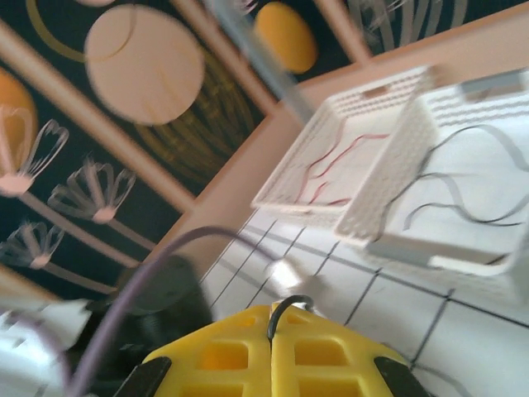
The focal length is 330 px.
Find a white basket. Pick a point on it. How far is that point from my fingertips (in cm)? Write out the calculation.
Where the fingertips would meet: pixel (271, 322), depth ≈ 9.3 cm
White basket: pixel (374, 105), depth ≈ 70.2 cm
Ahead = object depth − fingertip depth = 70.2 − 9.3 = 60.9 cm
Right of the fingertips ≈ 23.5 cm
Down from the fingertips ≈ -24.2 cm
Total distance = √(ahead² + right² + down²) = √(60.9² + 23.5² + (-24.2)²) = 69.6 cm
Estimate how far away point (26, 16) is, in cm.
60.9
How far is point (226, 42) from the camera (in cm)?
81.9
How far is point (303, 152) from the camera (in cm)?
73.3
